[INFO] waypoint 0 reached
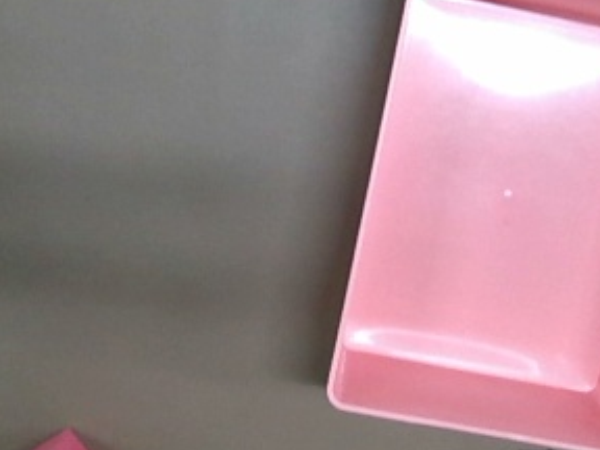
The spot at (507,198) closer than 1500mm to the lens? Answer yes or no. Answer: Yes
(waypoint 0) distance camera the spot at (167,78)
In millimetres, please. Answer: Its depth is about 636mm.
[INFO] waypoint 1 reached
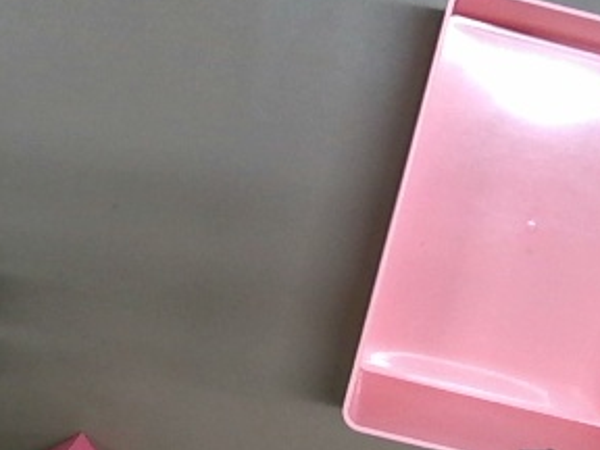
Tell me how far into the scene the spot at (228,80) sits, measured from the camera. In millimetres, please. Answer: That's 641mm.
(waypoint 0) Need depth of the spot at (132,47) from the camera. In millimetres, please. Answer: 632mm, roughly.
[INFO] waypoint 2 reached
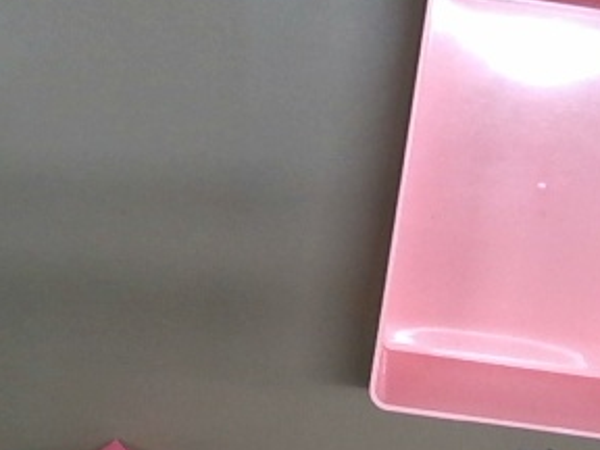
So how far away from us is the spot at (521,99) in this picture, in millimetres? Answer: Approximately 625mm.
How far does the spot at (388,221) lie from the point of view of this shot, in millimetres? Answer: Approximately 652mm.
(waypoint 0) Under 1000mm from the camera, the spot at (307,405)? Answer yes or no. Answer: Yes
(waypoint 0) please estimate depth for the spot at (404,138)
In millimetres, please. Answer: 639mm from the camera.
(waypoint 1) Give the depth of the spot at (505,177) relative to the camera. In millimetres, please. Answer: I'd say 641mm.
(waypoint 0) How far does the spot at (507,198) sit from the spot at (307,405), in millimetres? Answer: Straight line: 238mm.
